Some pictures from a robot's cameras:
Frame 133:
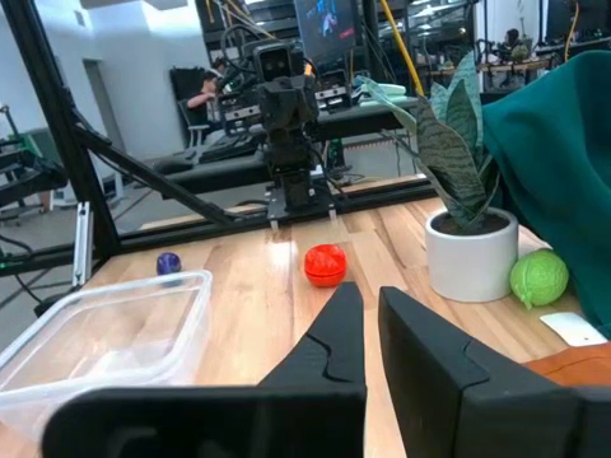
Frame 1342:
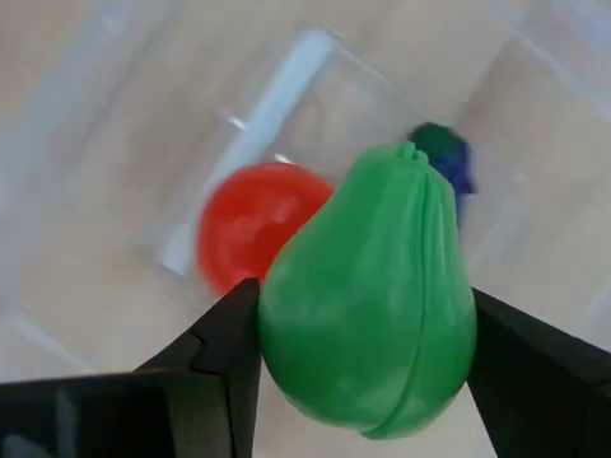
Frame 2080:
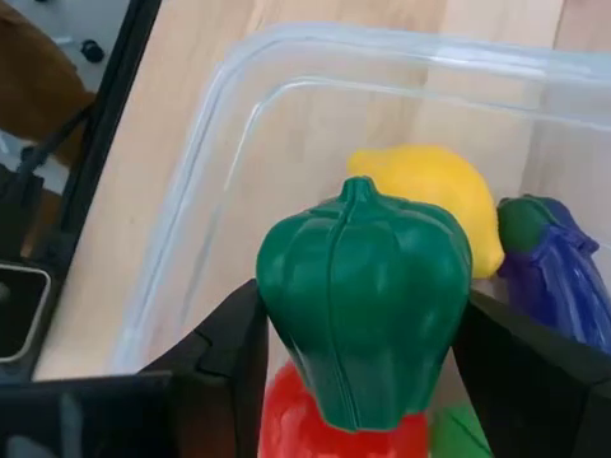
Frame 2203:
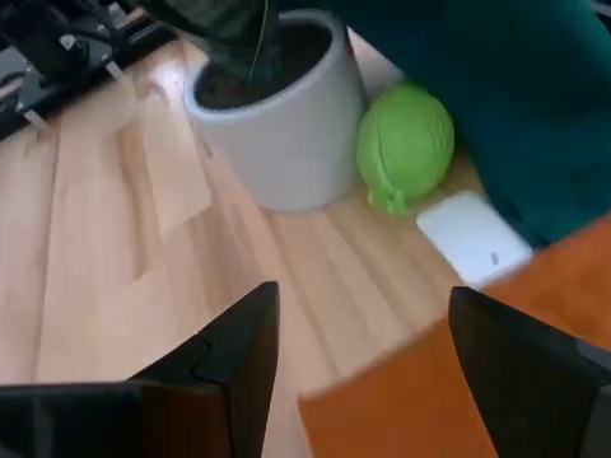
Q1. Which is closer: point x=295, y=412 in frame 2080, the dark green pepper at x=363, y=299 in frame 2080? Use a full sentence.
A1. In the comparison between point x=295, y=412 in frame 2080 and the dark green pepper at x=363, y=299 in frame 2080, the closer to the camera is the dark green pepper at x=363, y=299 in frame 2080.

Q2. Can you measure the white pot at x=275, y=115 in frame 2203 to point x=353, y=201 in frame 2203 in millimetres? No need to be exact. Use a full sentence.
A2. Measured in 3D, the distance from the white pot at x=275, y=115 in frame 2203 to point x=353, y=201 in frame 2203 is 74 millimetres.

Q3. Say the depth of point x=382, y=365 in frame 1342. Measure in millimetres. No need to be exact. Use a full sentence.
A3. The distance between the lens and point x=382, y=365 in frame 1342 is 75 millimetres.

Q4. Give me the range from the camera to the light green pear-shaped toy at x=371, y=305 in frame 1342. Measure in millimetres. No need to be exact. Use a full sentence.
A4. The light green pear-shaped toy at x=371, y=305 in frame 1342 lies at roughly 75 millimetres from the camera.

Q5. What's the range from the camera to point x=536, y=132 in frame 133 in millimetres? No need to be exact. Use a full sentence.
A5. Measured from the camera, point x=536, y=132 in frame 133 is 352 millimetres away.

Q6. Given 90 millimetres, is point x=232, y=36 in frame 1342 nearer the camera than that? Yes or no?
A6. no

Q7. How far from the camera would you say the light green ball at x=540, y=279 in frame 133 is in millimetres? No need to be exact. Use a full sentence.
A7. The camera is separated from the light green ball at x=540, y=279 in frame 133 by 385 millimetres.

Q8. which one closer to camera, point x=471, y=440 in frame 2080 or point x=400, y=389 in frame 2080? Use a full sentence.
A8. Comparing point x=471, y=440 in frame 2080 with point x=400, y=389 in frame 2080, the nearer to the camera is point x=400, y=389 in frame 2080.

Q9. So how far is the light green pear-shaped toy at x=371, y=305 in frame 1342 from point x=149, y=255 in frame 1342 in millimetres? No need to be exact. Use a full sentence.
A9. The distance of the light green pear-shaped toy at x=371, y=305 in frame 1342 from point x=149, y=255 in frame 1342 is about 122 millimetres.

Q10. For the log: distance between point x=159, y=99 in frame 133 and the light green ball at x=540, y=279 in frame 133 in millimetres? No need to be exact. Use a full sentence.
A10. As the crow flies, point x=159, y=99 in frame 133 to the light green ball at x=540, y=279 in frame 133 is 5317 millimetres.

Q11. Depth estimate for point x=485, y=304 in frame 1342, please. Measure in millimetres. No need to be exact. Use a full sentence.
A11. From where the picture was taken, point x=485, y=304 in frame 1342 is about 90 millimetres away.

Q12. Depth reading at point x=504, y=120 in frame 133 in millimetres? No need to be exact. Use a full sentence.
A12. Point x=504, y=120 in frame 133 is at a depth of 372 millimetres.

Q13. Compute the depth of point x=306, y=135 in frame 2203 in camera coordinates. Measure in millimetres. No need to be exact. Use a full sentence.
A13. The distance from the camera to point x=306, y=135 in frame 2203 is 211 millimetres.

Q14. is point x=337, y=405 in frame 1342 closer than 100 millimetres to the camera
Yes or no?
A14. yes

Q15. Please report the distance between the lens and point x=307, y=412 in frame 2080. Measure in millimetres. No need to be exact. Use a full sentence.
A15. The image puts point x=307, y=412 in frame 2080 at a depth of 121 millimetres.

